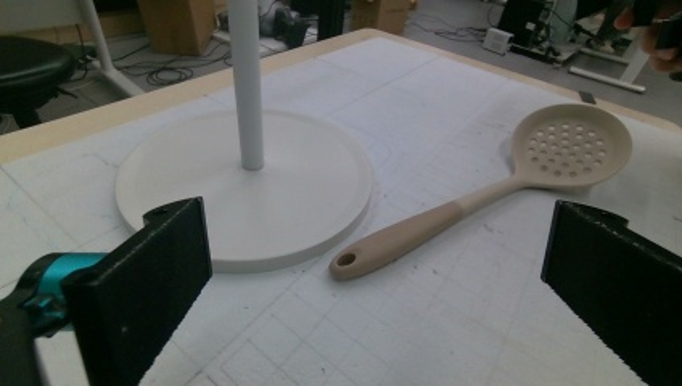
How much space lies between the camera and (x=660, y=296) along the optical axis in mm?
63

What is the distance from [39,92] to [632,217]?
1220 mm

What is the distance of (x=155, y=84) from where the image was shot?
1.80m

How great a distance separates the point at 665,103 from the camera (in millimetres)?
2410

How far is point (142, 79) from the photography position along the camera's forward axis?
1824 mm

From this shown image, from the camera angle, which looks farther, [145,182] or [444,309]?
[145,182]

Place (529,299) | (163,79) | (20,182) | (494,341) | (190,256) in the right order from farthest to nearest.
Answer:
(163,79) → (20,182) → (529,299) → (494,341) → (190,256)

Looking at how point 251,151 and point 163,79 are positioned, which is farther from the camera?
point 163,79

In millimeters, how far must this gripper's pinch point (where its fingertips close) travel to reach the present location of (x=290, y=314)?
126

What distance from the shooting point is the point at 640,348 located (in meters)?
0.07

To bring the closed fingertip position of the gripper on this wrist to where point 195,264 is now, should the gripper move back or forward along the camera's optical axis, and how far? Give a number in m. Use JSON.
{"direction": "back", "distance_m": 0.027}

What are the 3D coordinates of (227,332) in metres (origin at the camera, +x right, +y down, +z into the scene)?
(-0.065, 0.080, 0.200)

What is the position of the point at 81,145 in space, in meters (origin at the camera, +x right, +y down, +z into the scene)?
(-0.240, -0.044, 0.320)

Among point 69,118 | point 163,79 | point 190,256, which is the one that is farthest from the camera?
point 163,79

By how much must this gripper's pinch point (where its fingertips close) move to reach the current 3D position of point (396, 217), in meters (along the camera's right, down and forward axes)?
(0.036, 0.013, 0.175)

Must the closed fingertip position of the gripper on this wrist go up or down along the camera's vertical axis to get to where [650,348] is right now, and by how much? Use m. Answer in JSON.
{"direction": "down", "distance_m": 0.022}

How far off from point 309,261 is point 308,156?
0.371ft

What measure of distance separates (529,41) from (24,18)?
10.916ft

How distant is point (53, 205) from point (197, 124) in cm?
13.6

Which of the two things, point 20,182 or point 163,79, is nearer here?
point 20,182

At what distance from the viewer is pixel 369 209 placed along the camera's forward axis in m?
0.29

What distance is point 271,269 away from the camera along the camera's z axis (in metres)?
0.23

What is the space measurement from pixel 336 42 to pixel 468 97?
10.58 inches

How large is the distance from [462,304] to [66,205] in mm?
297

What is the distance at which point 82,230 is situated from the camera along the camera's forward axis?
244mm

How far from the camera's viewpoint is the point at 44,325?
2.41 inches

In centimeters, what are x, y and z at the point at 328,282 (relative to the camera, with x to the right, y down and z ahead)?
(-0.8, 6.0, 23.4)
